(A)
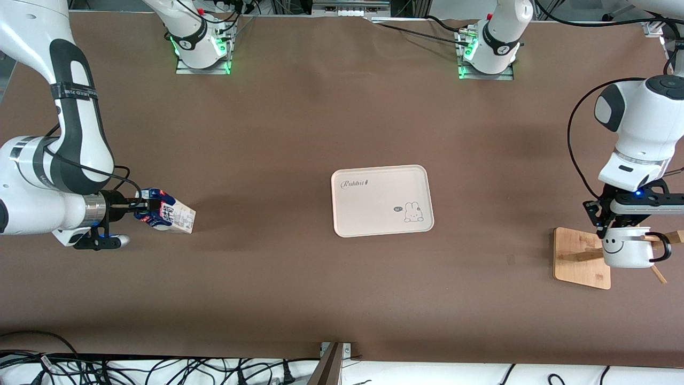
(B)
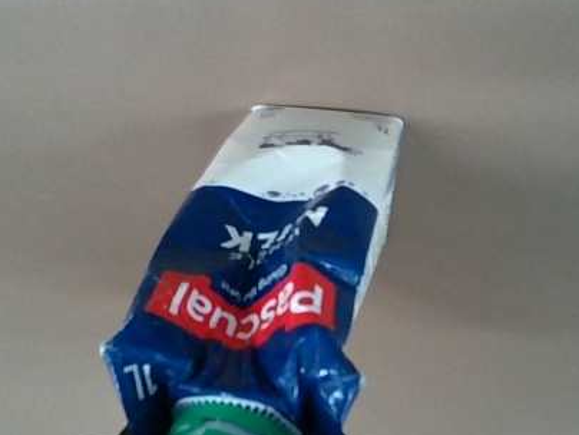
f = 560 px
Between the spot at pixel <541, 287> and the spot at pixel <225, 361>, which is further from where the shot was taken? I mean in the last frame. spot at pixel <541, 287>
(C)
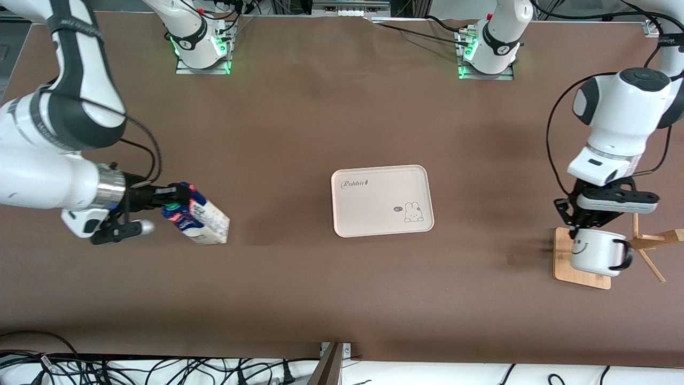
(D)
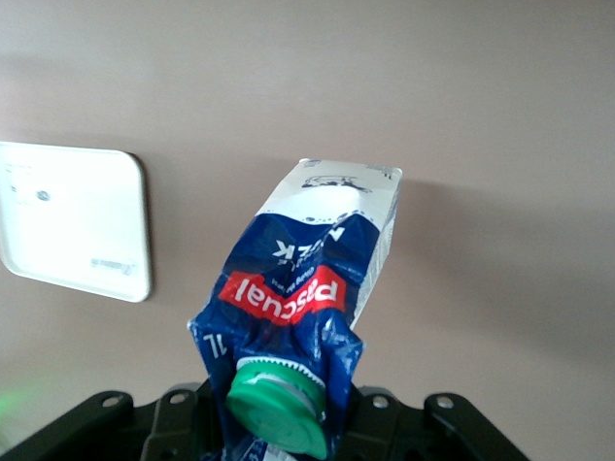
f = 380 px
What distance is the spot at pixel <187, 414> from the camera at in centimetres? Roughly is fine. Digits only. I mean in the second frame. 10
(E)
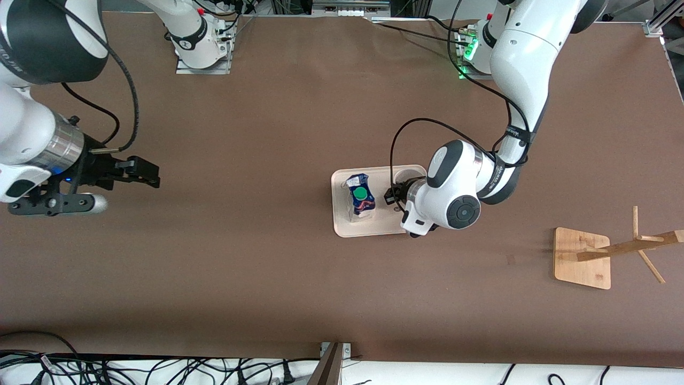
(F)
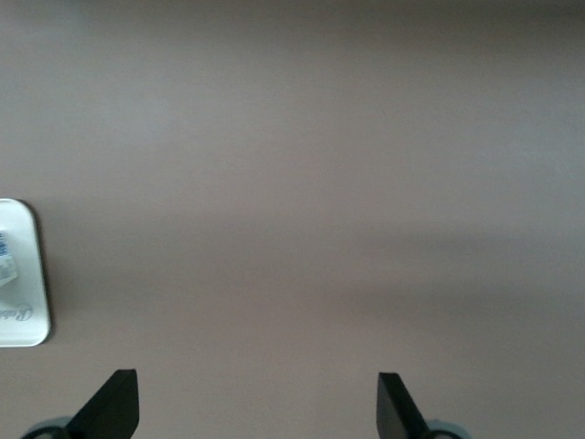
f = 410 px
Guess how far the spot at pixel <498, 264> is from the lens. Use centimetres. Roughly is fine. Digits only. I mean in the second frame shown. 29
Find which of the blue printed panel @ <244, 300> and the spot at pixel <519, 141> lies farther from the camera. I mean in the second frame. spot at pixel <519, 141>
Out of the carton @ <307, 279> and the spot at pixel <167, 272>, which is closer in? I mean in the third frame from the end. carton @ <307, 279>
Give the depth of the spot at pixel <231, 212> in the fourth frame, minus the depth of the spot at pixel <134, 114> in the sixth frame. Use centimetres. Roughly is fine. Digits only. -7
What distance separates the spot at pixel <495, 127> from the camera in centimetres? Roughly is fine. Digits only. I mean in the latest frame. 53
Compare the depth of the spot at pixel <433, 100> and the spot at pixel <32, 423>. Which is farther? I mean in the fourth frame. spot at pixel <32, 423>
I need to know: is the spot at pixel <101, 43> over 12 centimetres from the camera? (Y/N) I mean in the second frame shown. Y
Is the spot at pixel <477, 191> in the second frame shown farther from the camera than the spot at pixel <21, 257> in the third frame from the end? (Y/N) N
